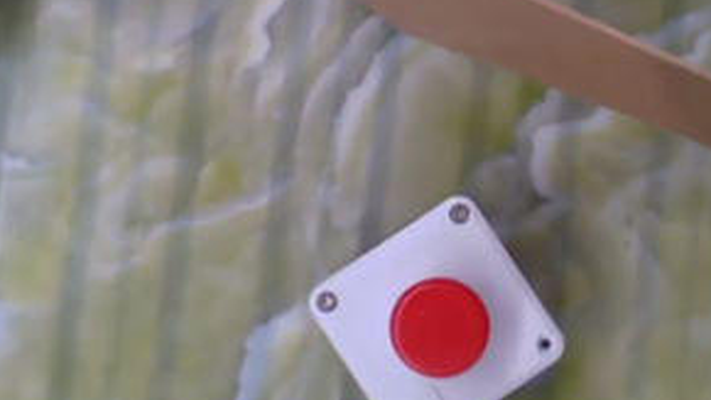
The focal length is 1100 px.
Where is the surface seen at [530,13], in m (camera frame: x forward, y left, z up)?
(0.374, -0.060, 0.064)

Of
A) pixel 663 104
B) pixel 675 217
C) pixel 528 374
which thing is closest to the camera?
pixel 663 104

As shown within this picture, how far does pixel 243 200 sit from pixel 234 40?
0.221 feet

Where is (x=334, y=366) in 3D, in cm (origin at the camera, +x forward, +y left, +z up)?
(46.9, 0.8, -7.0)

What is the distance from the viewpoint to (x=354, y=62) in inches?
18.60

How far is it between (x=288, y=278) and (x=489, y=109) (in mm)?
111

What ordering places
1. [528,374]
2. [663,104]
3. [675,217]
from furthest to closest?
1. [675,217]
2. [528,374]
3. [663,104]

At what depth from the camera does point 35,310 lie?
0.476m

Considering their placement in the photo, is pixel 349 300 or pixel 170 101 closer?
pixel 349 300

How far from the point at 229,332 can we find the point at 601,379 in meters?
0.158

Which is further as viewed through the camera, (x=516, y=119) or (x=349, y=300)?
(x=516, y=119)

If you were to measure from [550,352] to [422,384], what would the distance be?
0.048 meters

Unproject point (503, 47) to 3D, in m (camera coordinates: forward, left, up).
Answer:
(0.416, -0.056, 0.058)

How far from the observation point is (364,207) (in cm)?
47.0

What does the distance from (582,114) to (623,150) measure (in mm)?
24

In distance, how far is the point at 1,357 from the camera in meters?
0.476

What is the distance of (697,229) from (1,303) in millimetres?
293

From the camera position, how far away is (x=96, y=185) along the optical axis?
476mm

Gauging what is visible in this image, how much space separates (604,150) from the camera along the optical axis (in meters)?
0.467

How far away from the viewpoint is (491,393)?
1.301 feet

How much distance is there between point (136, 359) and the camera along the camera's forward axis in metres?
0.473

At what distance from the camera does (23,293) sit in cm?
47.6

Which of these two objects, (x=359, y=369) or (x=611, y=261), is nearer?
(x=359, y=369)
